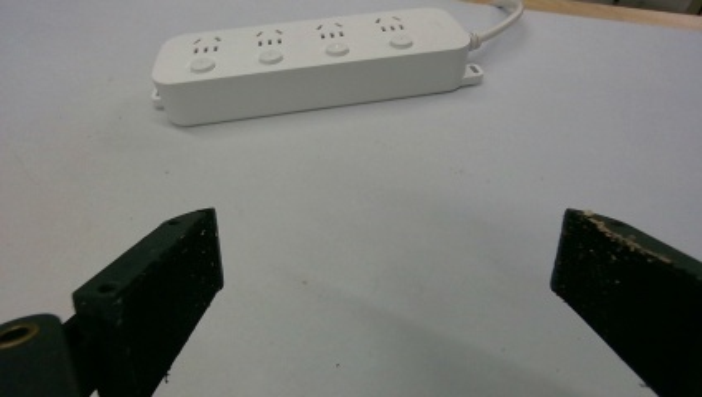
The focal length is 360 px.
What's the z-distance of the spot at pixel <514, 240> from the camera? 16.9 cm.
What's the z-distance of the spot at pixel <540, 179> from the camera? 19.5 cm.
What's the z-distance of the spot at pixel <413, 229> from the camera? 17.5 cm.
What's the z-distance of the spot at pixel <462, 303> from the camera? 14.9 cm.
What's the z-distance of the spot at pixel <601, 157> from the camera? 20.4 cm.
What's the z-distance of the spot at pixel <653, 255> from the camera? 6.7 cm.
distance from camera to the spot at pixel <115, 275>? 6.4 cm.
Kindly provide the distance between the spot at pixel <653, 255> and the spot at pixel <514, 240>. 10.4 cm.
